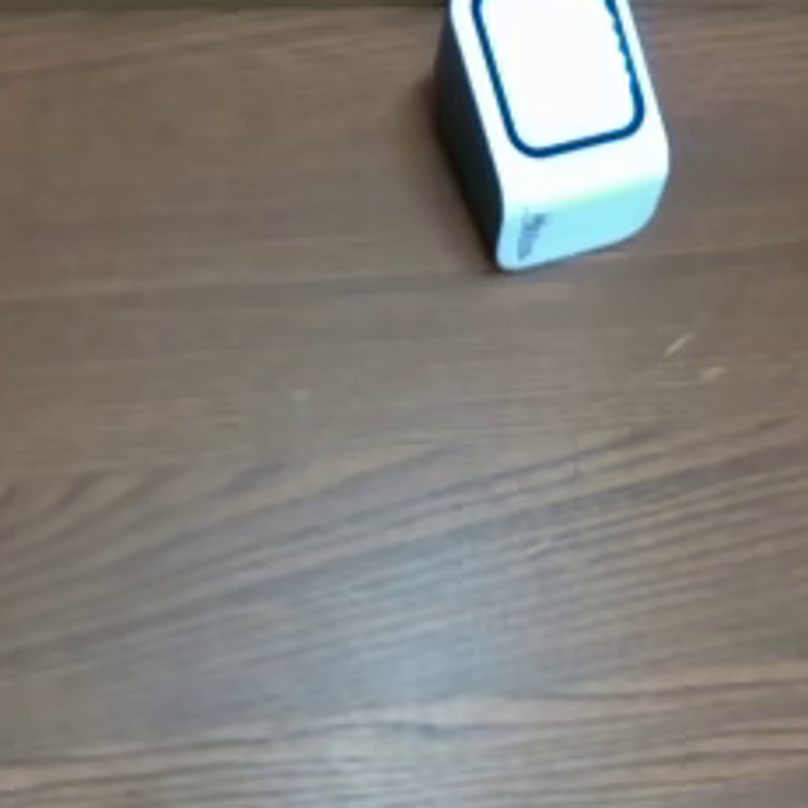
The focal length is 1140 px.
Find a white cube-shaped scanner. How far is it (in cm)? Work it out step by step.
Pixel: (550, 120)
Edge pixels: (443, 133), (649, 76)
Size in the image = sqrt((649 - 443)^2 + (133 - 76)^2) = 214 px
Physical size: about 10.3 cm
Distance from the camera = focal length * physical size / size in the image = 1140 * 10.3 / 214 = 54.9 cm
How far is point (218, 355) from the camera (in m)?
0.538
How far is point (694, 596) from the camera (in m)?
0.543
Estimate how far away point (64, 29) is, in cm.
57.7
